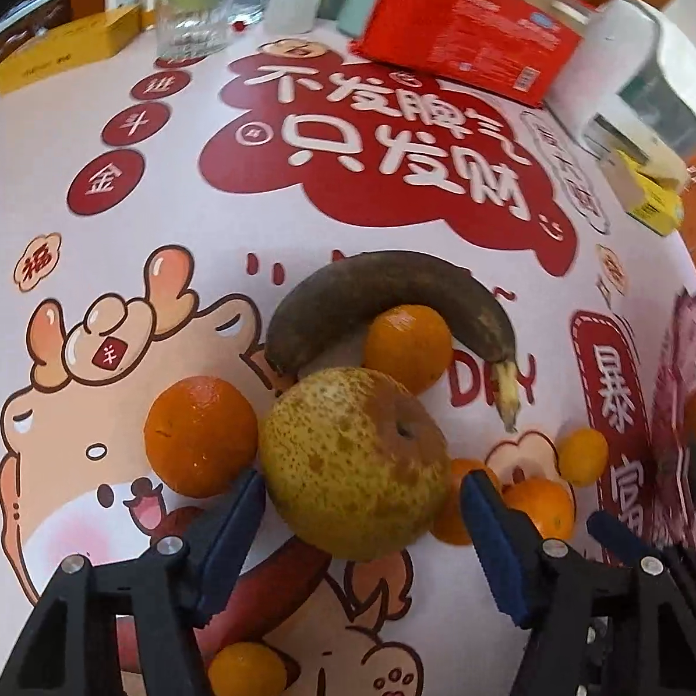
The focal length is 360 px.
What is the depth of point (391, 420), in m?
0.110
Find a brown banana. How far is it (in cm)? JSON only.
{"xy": [358, 288], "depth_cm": 15.2}
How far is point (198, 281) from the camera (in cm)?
16.1
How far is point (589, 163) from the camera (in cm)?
36.0
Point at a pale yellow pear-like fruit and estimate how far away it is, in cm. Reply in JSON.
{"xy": [354, 461], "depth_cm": 10.1}
